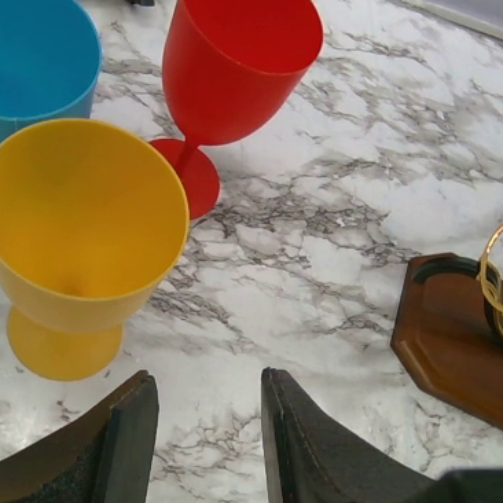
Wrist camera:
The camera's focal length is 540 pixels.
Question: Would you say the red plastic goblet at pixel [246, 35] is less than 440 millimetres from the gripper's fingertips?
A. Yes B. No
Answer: A

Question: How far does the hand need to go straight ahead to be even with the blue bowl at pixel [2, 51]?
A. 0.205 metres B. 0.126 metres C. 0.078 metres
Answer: A

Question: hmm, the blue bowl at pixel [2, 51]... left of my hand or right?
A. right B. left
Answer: B

